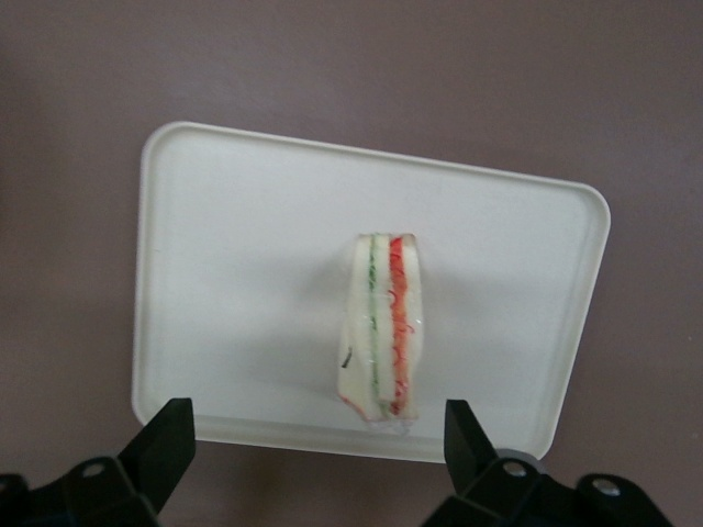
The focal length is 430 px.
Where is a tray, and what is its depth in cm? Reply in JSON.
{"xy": [253, 219], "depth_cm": 34.6}
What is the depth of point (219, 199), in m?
0.34
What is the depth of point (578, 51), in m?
0.33
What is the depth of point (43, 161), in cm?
33.0
